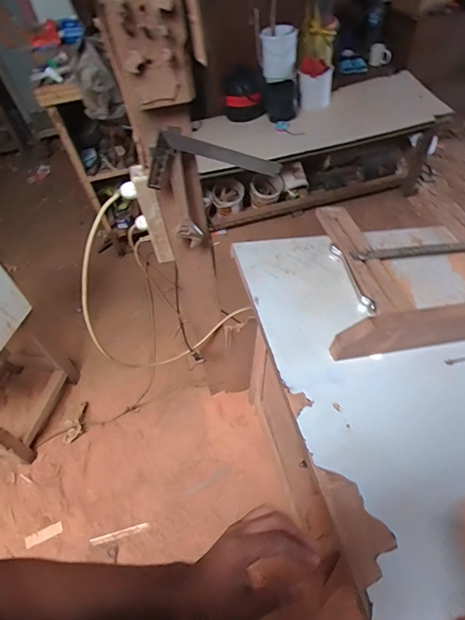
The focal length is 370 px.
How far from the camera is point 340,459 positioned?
0.567 metres

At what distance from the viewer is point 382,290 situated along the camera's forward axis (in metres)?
0.806

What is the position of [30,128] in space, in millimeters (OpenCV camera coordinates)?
(-1257, -1127, 2323)

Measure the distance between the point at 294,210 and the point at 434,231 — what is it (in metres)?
1.340

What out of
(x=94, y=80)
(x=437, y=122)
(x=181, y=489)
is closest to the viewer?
(x=94, y=80)

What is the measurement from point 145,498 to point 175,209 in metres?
1.068

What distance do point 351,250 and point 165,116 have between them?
0.495 metres

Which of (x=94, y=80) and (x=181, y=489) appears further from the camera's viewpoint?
(x=181, y=489)

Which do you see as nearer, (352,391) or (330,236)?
(352,391)

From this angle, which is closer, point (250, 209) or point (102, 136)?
point (102, 136)

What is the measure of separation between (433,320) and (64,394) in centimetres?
157.4

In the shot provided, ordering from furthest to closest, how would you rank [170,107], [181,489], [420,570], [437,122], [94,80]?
[437,122]
[181,489]
[170,107]
[94,80]
[420,570]

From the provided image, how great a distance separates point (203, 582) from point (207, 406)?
1.154 metres

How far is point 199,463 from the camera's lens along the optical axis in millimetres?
1365

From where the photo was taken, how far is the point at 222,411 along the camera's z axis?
1.493m

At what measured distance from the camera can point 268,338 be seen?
2.325 feet

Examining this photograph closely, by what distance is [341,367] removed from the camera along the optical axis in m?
0.684

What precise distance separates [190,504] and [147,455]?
0.253 metres

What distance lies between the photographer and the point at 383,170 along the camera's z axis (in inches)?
85.27

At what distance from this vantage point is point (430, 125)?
73.32 inches

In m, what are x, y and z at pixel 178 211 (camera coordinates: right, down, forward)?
(-0.112, -0.205, 0.777)

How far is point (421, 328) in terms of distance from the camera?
685 mm

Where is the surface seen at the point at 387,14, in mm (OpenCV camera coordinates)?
(829, -1581, 1996)
